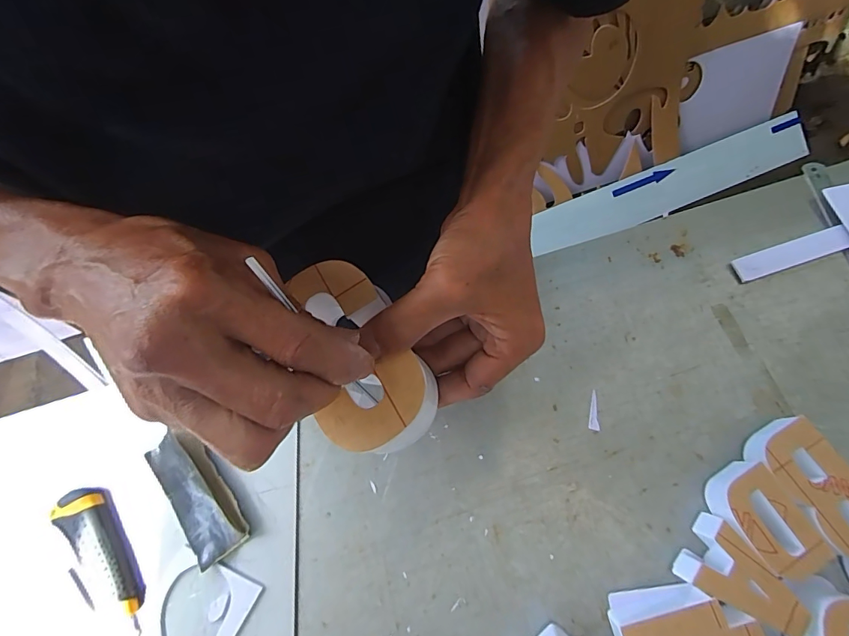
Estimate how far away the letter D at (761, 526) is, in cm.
38.6
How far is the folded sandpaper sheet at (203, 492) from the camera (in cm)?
42.5
